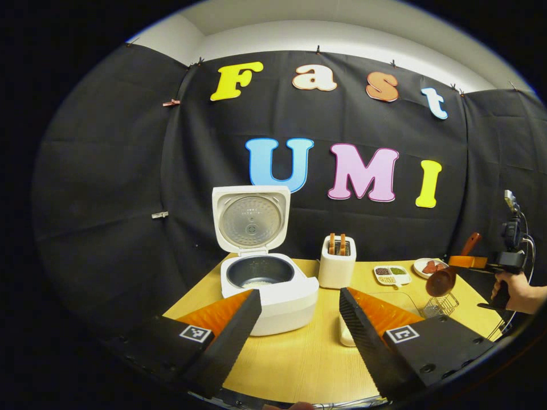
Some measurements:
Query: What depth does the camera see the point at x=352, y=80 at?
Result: 699 millimeters.
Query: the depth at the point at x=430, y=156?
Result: 676 millimeters.
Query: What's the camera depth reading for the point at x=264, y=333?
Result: 354 millimeters.
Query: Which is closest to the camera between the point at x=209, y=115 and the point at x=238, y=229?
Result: The point at x=238, y=229.
